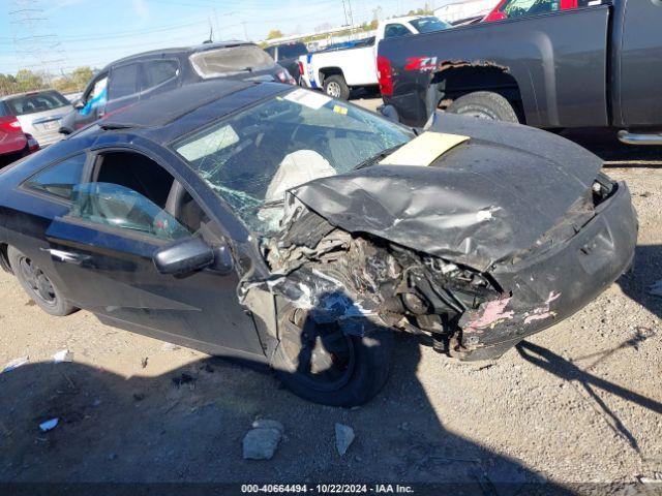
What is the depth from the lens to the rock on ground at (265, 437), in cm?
259.0
